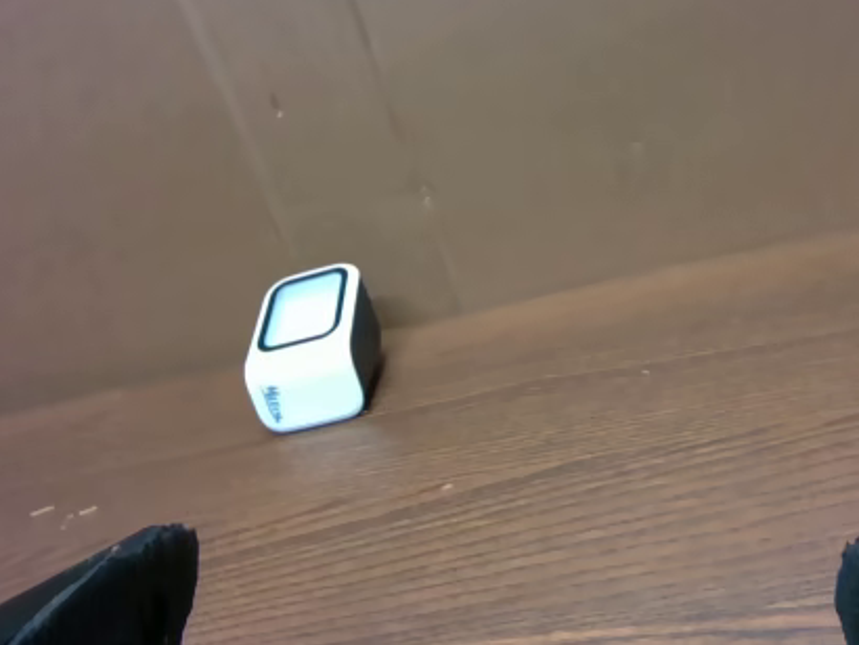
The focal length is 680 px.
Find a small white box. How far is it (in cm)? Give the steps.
Position in the image: (311, 363)
Edges: (246, 363), (378, 333)
Apparent span = sqrt((378 - 246)**2 + (363 - 333)**2) = 135 px
Physical span ~ 11.0 cm
Depth = focal length * physical span / apparent span = 680 * 11.0 / 135 = 55.4 cm
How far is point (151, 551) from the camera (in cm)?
8.6
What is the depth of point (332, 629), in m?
0.349
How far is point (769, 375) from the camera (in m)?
0.440
